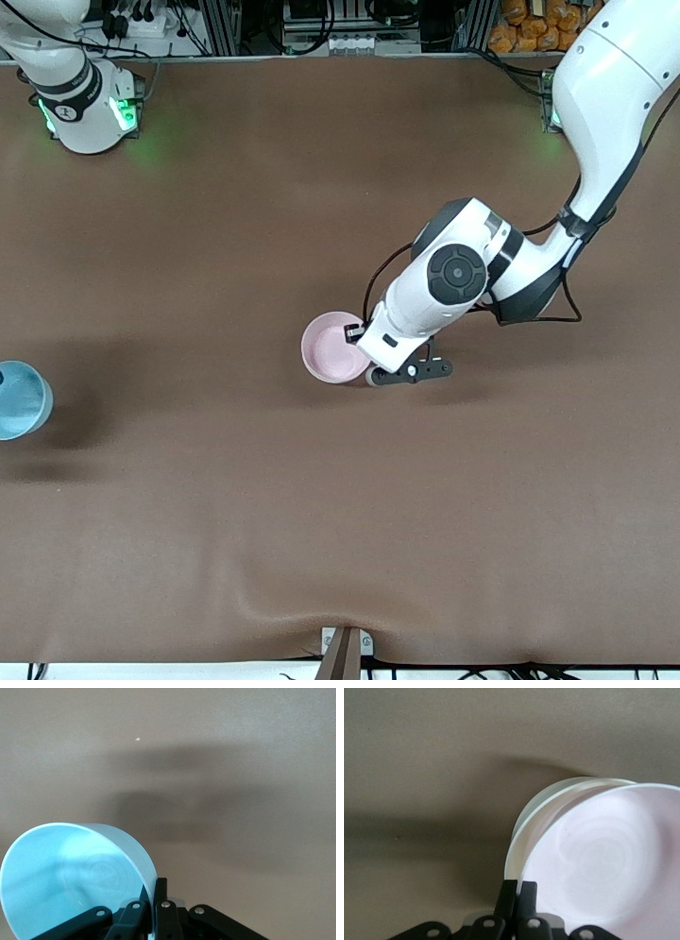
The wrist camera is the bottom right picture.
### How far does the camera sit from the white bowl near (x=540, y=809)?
Roughly 7.9 inches.

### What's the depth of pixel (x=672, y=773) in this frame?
9.0 inches.

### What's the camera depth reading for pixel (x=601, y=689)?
That's 7.8 inches.

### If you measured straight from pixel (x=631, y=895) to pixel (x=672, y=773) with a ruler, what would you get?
Around 3.7 inches, point to point.

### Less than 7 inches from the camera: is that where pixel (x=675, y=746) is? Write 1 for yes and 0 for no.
0

